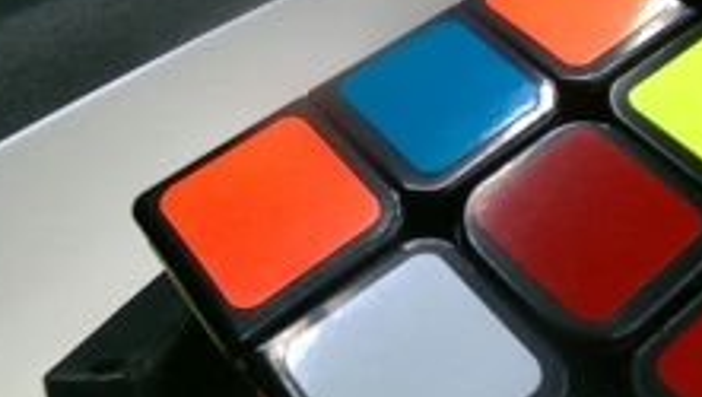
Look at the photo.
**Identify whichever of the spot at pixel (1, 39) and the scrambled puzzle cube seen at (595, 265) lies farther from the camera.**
It would be the spot at pixel (1, 39).

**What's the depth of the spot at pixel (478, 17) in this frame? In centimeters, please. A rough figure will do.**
I'd say 6 centimeters.

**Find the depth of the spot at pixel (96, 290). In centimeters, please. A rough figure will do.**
It's roughly 28 centimeters from the lens.

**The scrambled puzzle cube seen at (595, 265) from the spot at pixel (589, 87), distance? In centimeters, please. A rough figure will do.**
About 2 centimeters.

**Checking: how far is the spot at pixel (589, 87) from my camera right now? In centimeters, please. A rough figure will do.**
6 centimeters.

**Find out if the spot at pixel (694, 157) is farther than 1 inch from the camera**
yes

